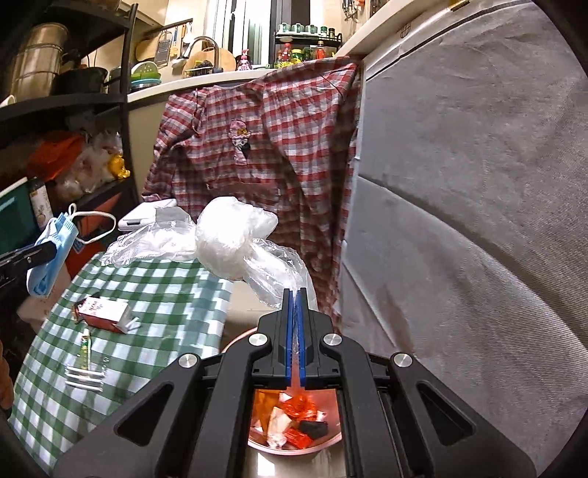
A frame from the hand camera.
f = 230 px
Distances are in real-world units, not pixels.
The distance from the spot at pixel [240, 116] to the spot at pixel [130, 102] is 55.0 cm.
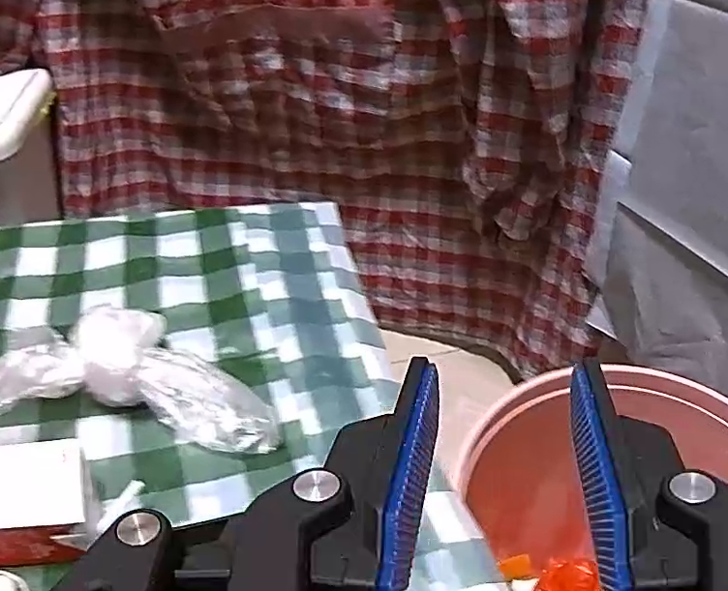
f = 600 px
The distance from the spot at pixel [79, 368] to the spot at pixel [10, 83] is 52.0 cm.
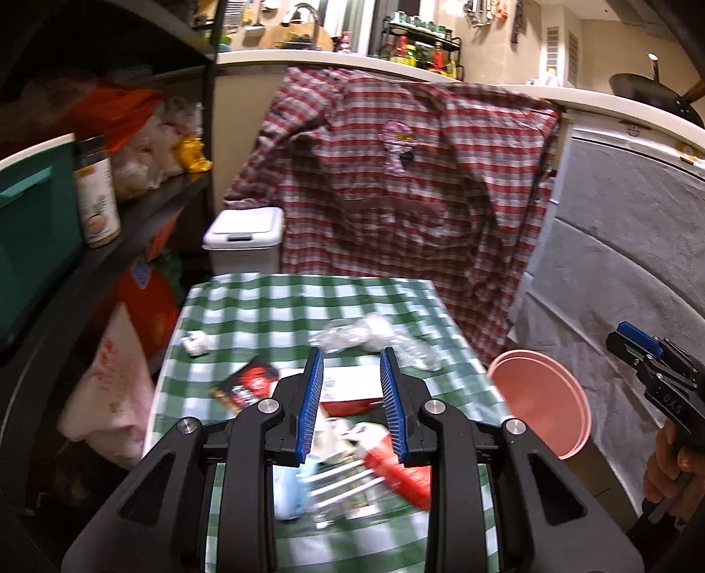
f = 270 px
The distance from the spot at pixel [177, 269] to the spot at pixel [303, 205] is 44.1 cm.
